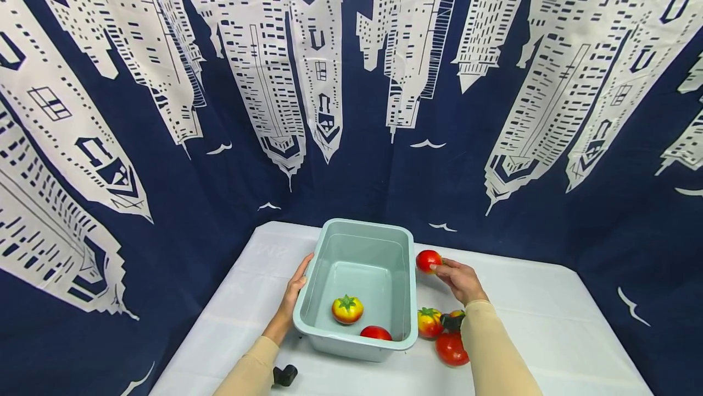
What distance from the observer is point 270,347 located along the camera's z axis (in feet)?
1.562

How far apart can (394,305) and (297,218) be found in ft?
1.344

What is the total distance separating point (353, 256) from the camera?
2.501 feet

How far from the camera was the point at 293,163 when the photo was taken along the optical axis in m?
0.727

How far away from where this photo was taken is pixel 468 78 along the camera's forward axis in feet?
1.692

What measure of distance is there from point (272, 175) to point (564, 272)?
3.085 feet

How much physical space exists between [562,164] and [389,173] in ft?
1.212

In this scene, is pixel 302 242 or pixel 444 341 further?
pixel 302 242

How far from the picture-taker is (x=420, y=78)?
521mm

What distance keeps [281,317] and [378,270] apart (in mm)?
327

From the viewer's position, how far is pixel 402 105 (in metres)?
0.567

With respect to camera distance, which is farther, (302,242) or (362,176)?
(302,242)

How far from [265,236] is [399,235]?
1.458ft

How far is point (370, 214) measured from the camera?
78.3 cm

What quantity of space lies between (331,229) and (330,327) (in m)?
0.259

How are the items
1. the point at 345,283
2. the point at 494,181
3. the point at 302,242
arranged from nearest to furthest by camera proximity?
the point at 494,181 → the point at 345,283 → the point at 302,242

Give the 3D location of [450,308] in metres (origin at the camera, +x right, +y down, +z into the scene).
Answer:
(0.283, 0.324, 0.697)

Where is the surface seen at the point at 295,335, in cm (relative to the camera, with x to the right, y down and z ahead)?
(-11.5, 35.5, 61.2)

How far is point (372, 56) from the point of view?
484 mm

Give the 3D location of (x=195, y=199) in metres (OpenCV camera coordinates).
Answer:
(-0.325, 0.003, 0.572)

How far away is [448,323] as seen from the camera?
52.3cm

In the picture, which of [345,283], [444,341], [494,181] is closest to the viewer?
[444,341]

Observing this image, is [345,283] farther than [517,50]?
Yes
